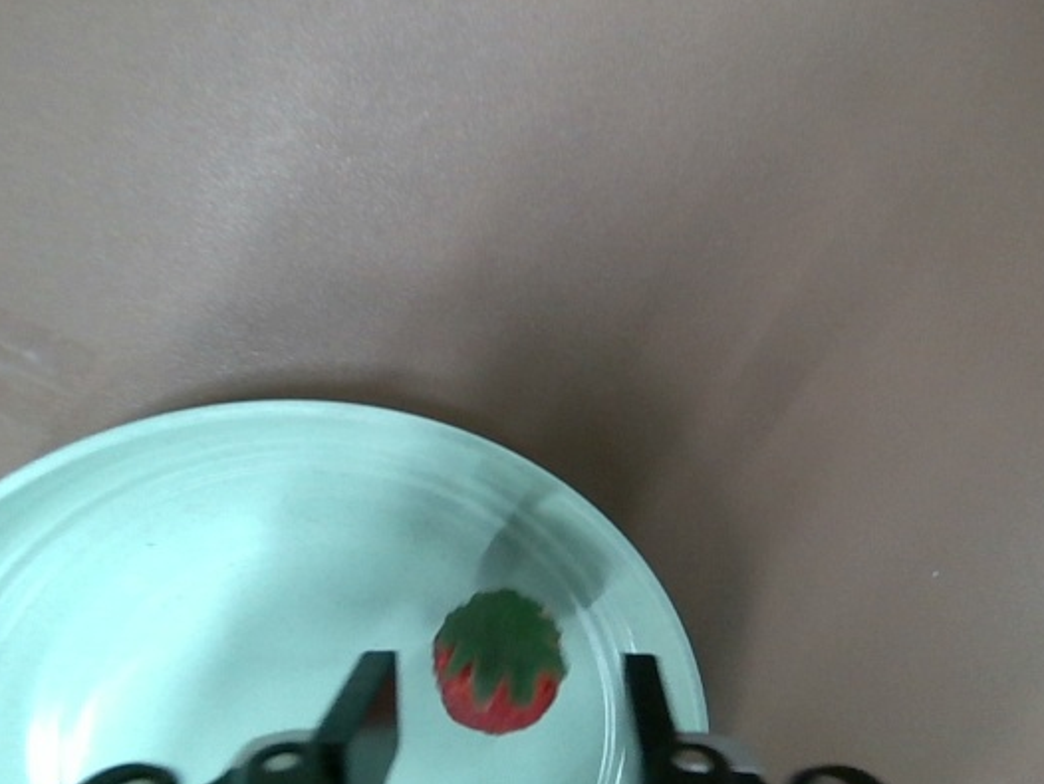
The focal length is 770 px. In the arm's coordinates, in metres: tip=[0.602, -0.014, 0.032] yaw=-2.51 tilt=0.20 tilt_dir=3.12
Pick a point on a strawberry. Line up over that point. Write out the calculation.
Strawberry: pixel (499, 657)
Where the gripper would land: (507, 693)
Gap right in the picture ≈ -0.001 m
Gap up in the picture ≈ 0.007 m
Picture right, in the arm's axes = (cos(yaw), sin(yaw)) = (cos(-2.51), sin(-2.51)) = (-0.807, -0.590)
Picture up, in the arm's axes = (-sin(yaw), cos(yaw)) = (0.590, -0.807)
Move = gap right × picture right + gap up × picture up = -0.001 × (-0.807, -0.590) + 0.007 × (0.590, -0.807) = (0.005, -0.005) m
New position = tip + move = (0.602, -0.014) + (0.005, -0.005) = (0.607, -0.019) m
Length of the move = √(0.005² + (-0.005)²) = 0.007 m
Lined up to begin with (within 0.02 m)? 0.007 < 0.02, so yes
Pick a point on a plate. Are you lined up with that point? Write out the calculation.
Plate: pixel (167, 592)
Where the gripper would land: (507, 693)
Gap right in the picture ≈ -0.078 m
Gap up in the picture ≈ 0.015 m
Picture right, in the arm's axes = (cos(yaw), sin(yaw)) = (cos(-2.51), sin(-2.51)) = (-0.807, -0.590)
Picture up, in the arm's axes = (-sin(yaw), cos(yaw)) = (0.590, -0.807)
Move = gap right × picture right + gap up × picture up = -0.078 × (-0.807, -0.590) + 0.015 × (0.590, -0.807) = (0.072, 0.034) m
New position = tip + move = (0.602, -0.014) + (0.072, 0.034) = (0.674, 0.020) m
Length of the move = √(0.072² + 0.034²) = 0.080 m
Lined up (within 0.02 m)? 0.080 ≥ 0.02, so no
